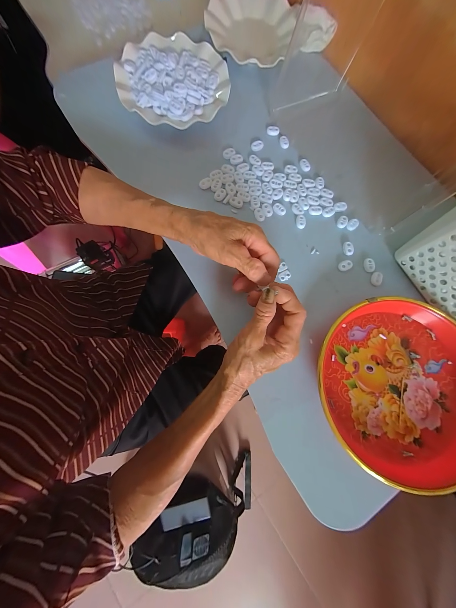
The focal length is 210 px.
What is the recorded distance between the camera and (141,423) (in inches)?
15.35

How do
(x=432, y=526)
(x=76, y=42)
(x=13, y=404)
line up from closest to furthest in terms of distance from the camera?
(x=13, y=404), (x=76, y=42), (x=432, y=526)

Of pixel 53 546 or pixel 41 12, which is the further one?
pixel 41 12

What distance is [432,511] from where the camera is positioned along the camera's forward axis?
3.214 ft

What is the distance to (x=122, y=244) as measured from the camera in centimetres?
99.2

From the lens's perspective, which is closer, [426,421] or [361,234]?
[426,421]

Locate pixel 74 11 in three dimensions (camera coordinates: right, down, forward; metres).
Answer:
(-0.378, -0.720, 0.506)

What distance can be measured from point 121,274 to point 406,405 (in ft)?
1.767

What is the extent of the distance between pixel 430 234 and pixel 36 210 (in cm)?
48.1

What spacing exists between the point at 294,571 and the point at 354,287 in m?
1.386

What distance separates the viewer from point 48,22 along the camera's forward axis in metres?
0.499

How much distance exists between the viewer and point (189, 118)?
33.3cm

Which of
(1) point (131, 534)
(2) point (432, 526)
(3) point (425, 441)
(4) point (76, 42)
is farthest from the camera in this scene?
(2) point (432, 526)

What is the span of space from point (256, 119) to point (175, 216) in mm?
302

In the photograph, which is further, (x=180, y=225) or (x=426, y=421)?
(x=426, y=421)

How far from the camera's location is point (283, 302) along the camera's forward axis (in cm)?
22.5

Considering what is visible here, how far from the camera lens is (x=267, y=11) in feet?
1.331

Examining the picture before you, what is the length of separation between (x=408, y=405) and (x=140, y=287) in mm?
498

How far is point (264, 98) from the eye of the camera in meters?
0.390

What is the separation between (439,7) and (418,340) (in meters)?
0.435

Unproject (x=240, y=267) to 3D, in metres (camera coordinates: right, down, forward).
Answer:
(0.013, -0.040, 0.225)

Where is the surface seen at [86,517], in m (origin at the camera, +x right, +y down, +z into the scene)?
(-0.146, 0.220, 0.212)

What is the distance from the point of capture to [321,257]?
1.047ft
